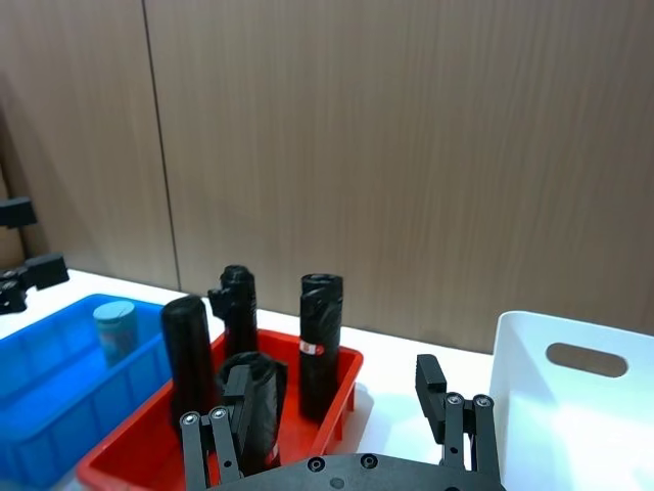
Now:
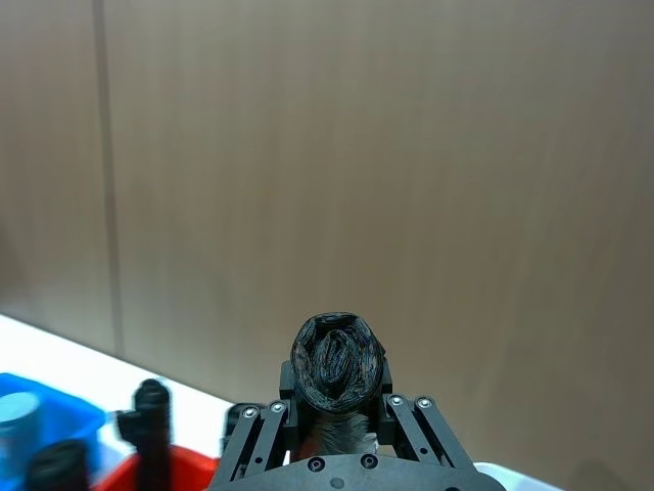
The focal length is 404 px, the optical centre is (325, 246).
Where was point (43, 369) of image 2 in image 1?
hidden
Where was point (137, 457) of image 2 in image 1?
[229, 329]
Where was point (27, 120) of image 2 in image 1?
[81, 81]
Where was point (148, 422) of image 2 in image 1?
[236, 296]
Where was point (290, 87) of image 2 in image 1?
[322, 14]
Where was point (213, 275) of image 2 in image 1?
[262, 199]
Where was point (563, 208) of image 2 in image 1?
[570, 87]
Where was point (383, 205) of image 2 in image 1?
[412, 109]
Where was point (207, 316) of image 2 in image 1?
[260, 237]
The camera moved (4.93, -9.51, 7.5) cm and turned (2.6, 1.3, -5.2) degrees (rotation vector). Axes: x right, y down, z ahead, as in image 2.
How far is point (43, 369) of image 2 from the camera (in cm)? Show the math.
Same point in image 1: hidden, so can't triangulate
Depth ≈ 62.6 cm
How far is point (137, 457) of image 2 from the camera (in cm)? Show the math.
Same point in image 1: (229, 329)
Lens distortion: small
With the camera's turn undone = (229, 329) rotated by (-2.6, -1.3, 5.2) degrees = (210, 339)
Parallax in y = 339 - 457 = -118 px
Pixels from centre = 339 - 246 = 93 px
Depth = (focal length * move down - pixels from centre * move ahead) / parallax = (404 * (-9.51) - 93 * 7.5) / (-118) = (-3842.04 - 697.5) / (-118) = -4539.54 / (-118) = 38.5 cm
